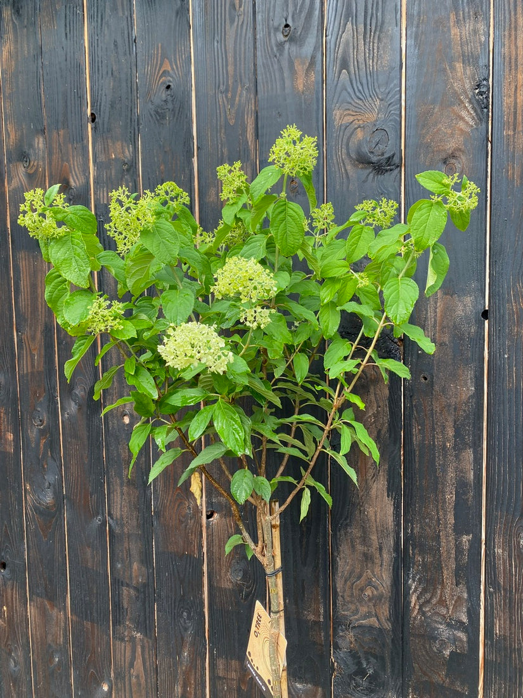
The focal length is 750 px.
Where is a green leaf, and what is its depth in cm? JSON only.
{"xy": [287, 226], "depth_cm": 125.9}
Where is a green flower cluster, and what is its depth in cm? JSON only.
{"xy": [195, 348], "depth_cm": 116.9}
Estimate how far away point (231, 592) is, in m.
1.873
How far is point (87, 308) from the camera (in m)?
1.238
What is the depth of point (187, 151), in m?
1.811
